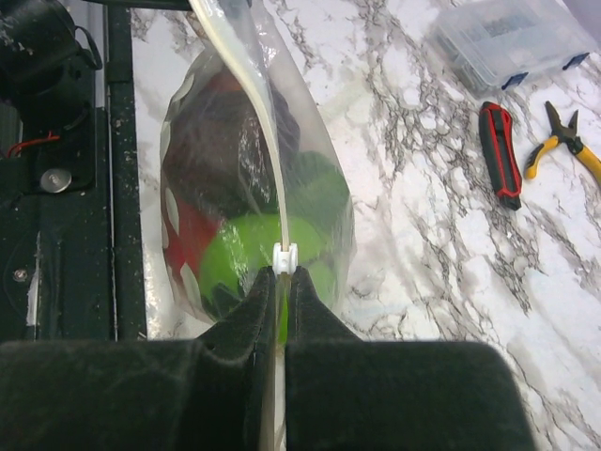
Question: Estimate the extra distance from the camera to the point at 462,184 compared with the point at 1,285.
A. 2 inches
B. 4 inches
Answer: B

Question: Estimate the extra distance from the camera to the point at 112,132 compared with the point at 208,84.
A. 35 inches
B. 17 inches
C. 4 inches
D. 9 inches
Answer: D

Question: Estimate the extra distance from the camera to the point at 485,158 compared with the point at 568,381.
A. 8 inches
B. 17 inches
C. 2 inches
D. 4 inches
Answer: D

Question: Taking depth into account, what's the distance between the point at 489,192 and the point at 208,84?
A. 9 inches
B. 15 inches
C. 6 inches
Answer: B

Question: How far does the camera sit from the point at 489,192?
A. 8 inches
B. 17 inches
C. 5 inches
D. 12 inches
Answer: B

Question: Could you work out the distance between the point at 112,132 and the point at 485,158?
A. 18 inches
B. 36 inches
Answer: A

